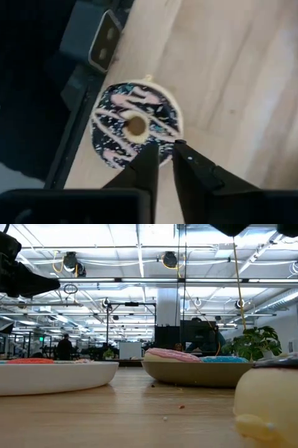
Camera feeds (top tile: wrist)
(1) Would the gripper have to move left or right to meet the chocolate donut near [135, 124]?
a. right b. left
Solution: b
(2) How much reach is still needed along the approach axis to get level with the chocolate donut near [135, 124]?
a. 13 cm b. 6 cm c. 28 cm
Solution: b
